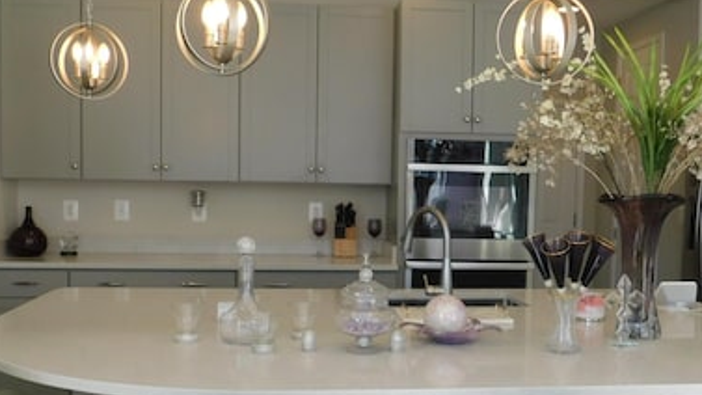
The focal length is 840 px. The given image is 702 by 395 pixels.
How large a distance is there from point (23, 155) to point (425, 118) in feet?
7.37

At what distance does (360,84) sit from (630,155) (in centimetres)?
260

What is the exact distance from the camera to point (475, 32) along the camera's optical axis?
472 centimetres

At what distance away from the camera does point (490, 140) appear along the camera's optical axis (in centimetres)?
471

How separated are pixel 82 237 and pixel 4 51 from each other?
114 cm

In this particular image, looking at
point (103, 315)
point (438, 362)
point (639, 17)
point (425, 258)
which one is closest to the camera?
point (438, 362)

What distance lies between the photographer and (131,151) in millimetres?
4806

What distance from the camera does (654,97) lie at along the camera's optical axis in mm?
2311

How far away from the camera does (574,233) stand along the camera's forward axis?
2763 mm

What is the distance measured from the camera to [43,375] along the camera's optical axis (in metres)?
1.85

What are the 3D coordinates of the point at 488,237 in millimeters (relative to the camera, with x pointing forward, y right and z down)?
(4696, 776, 226)

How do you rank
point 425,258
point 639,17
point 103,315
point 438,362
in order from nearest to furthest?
point 438,362, point 103,315, point 425,258, point 639,17

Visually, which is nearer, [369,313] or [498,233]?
[369,313]

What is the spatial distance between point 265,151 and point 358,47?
80 centimetres

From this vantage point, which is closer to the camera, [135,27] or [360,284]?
[360,284]

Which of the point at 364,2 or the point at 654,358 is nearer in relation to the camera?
the point at 654,358

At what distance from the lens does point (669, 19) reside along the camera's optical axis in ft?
18.5

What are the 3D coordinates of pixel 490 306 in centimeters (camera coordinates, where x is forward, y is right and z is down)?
(326, 55, 43)

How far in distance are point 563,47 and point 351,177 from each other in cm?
227

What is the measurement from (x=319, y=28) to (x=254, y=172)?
0.89 m

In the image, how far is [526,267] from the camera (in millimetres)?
4709

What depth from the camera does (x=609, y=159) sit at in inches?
95.7

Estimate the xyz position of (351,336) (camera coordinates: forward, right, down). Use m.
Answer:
(2.23, 0.00, 0.37)
